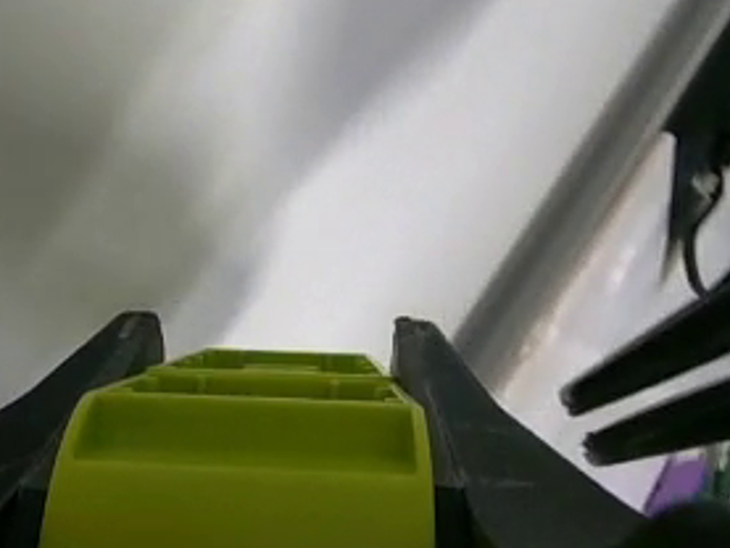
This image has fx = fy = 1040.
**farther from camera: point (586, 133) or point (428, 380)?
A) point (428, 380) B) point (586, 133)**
B) point (586, 133)

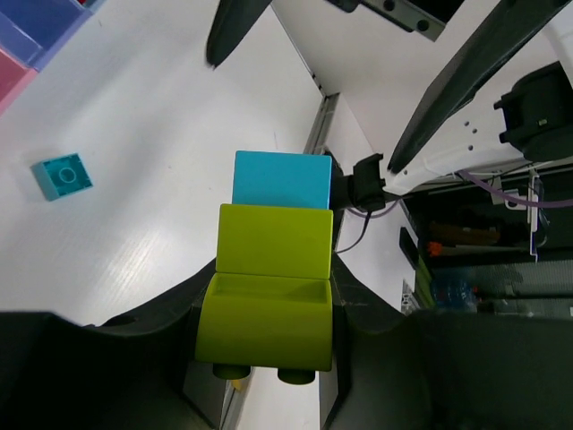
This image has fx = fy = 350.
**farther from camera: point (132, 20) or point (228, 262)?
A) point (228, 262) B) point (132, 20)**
B) point (132, 20)

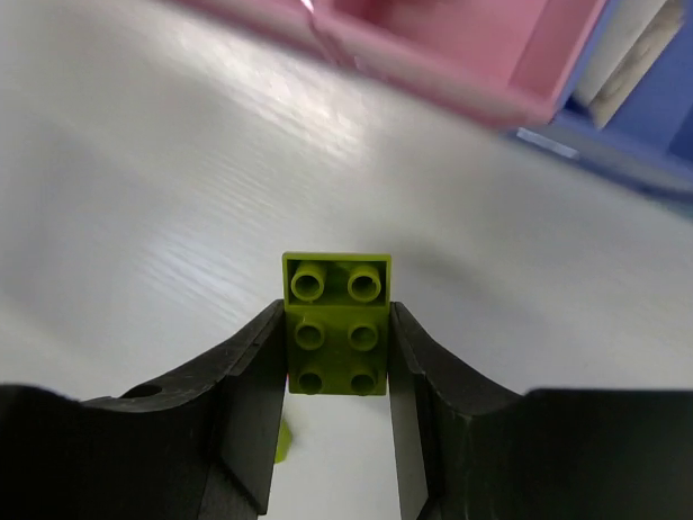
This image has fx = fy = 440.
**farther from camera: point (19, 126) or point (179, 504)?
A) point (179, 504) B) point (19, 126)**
B) point (19, 126)

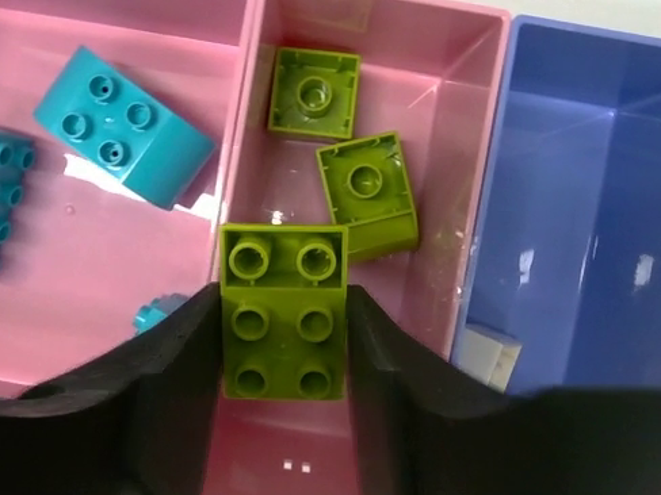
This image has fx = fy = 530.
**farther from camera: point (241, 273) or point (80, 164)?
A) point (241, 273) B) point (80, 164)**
B) point (80, 164)

